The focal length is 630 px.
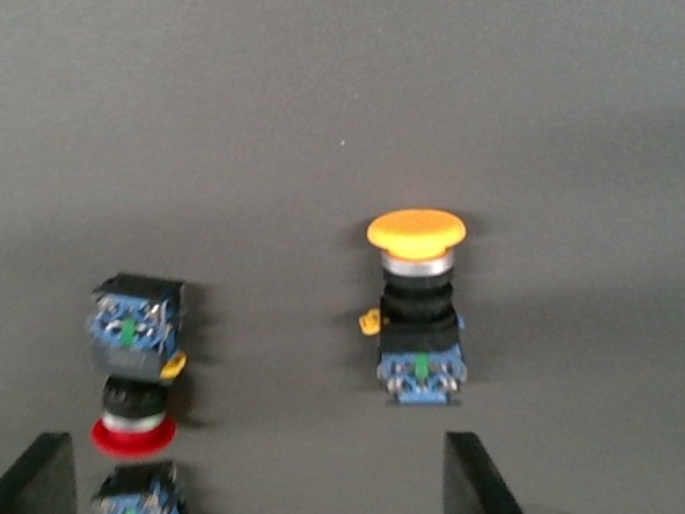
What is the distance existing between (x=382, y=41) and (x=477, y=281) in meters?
0.11

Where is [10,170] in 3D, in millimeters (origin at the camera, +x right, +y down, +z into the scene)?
(-154, -40, 278)

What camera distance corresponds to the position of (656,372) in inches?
11.52

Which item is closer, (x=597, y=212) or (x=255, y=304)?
(x=597, y=212)

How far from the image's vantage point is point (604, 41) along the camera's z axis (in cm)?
25.0

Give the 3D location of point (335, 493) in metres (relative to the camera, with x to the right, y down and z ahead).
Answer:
(-0.004, 0.119, 0.322)

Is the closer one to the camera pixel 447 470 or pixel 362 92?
pixel 447 470

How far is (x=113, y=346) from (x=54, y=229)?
0.06m

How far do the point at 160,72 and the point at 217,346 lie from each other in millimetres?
129

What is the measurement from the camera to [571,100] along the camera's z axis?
25.8 cm

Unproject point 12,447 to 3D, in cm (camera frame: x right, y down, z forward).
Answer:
(-17.6, 10.2, 32.5)

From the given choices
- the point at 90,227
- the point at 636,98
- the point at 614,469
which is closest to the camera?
the point at 636,98

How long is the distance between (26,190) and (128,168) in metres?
0.05

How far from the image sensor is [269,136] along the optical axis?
268mm

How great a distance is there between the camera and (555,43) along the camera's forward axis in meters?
0.25

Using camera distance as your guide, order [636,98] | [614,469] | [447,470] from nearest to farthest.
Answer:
1. [447,470]
2. [636,98]
3. [614,469]

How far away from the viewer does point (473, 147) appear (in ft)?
0.87

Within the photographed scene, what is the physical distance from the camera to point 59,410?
0.32 m

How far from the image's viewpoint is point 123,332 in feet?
0.89

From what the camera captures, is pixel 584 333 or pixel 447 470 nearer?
pixel 447 470

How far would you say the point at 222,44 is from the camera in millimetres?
257

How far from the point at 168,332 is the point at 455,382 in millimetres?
125

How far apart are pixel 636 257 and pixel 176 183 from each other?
0.20 metres
